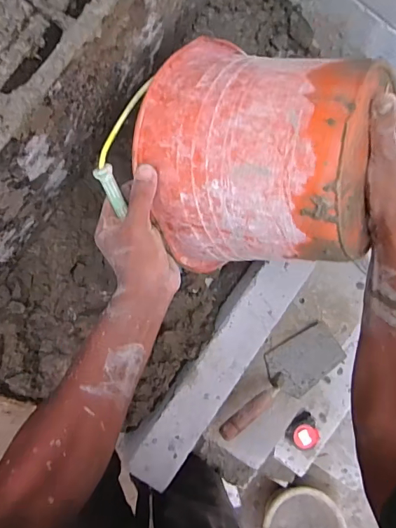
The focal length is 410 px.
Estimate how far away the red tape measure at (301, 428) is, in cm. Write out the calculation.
Edge pixels: (304, 410), (304, 451)
Physical span ≈ 10.4 cm
Apparent span = 451 − 410 = 41 px
Distance = focal length × physical span ÷ apparent span = 410 × 10.4 ÷ 41 = 104.0 cm
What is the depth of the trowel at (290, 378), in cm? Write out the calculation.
Edge pixels: (219, 429), (344, 350)
Physical span ≈ 28.9 cm
Apparent span = √((344 − 219)² + (429 − 350)²) = 148 px
Distance = focal length × physical span ÷ apparent span = 410 × 28.9 ÷ 148 = 80.1 cm
